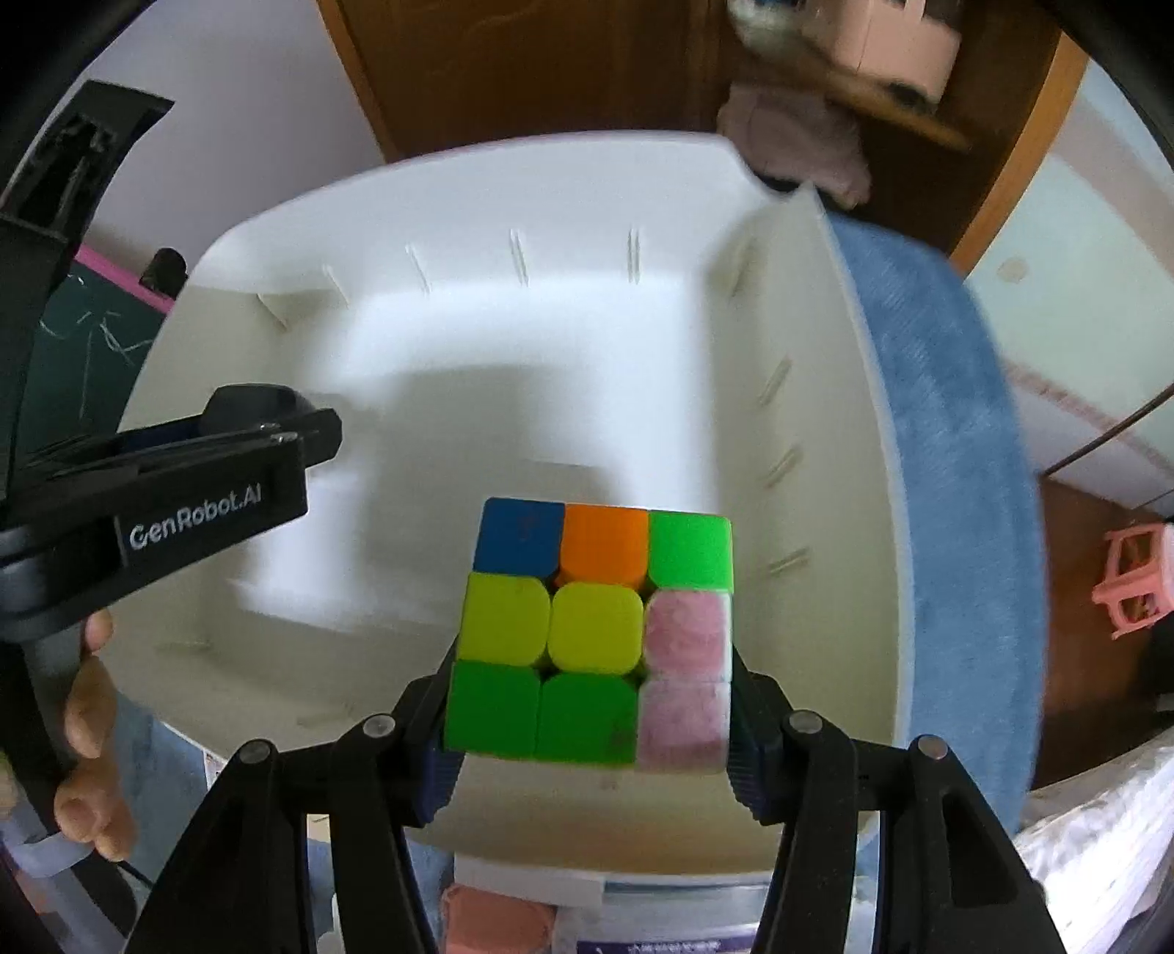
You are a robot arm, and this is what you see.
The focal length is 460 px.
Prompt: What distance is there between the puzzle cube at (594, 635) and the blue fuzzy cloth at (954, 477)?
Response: ~202 millimeters

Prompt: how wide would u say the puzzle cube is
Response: Around 17 millimeters, I'd say.

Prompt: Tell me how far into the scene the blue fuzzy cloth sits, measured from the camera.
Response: The camera is 171 millimeters from the blue fuzzy cloth.

